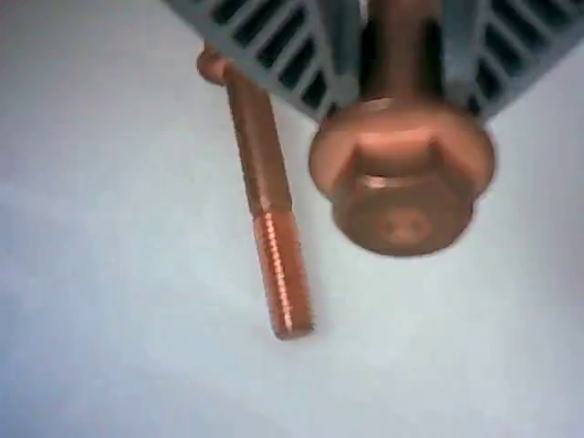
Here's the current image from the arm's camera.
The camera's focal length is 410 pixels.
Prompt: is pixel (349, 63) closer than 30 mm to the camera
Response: No

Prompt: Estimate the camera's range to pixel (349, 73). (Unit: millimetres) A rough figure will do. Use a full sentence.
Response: Measured from the camera, pixel (349, 73) is 71 mm away.

